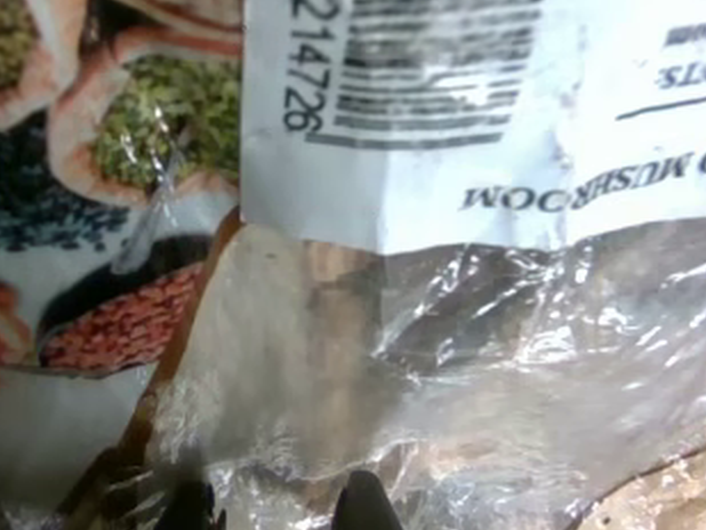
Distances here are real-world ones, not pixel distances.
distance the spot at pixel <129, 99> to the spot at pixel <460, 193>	1.4 inches.
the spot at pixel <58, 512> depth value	3.4 inches.
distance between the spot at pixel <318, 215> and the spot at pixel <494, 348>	1.2 inches.
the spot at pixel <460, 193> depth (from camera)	3.1 inches.
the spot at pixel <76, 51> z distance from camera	2.3 inches.
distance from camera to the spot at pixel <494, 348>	3.8 inches.
